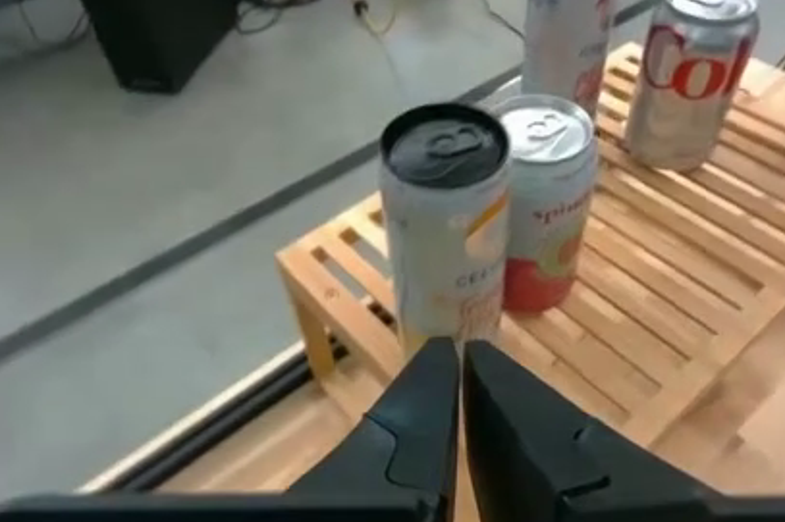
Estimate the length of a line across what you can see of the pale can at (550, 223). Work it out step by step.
Real size ~ 12.2 cm
Edge pixels: (544, 98), (554, 305)
Apparent size = sqrt((554 - 544)**2 + (305 - 98)**2) = 207 px
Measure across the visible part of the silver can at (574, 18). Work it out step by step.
Real size ~ 5.4 cm
Edge pixels: (527, 9), (611, 25)
Apparent size = sqrt((611 - 527)**2 + (25 - 9)**2) = 86 px
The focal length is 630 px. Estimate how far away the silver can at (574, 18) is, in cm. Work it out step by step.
Distance = focal length * real size / apparent size = 630 * 5.4 / 86 = 39.6 cm
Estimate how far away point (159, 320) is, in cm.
166.6
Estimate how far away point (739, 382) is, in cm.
53.2
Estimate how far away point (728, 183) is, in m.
0.45
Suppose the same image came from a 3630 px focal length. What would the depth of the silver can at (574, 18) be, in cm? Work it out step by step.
Distance = focal length * real size / apparent size = 3630 * 5.4 / 86 = 227.9 cm
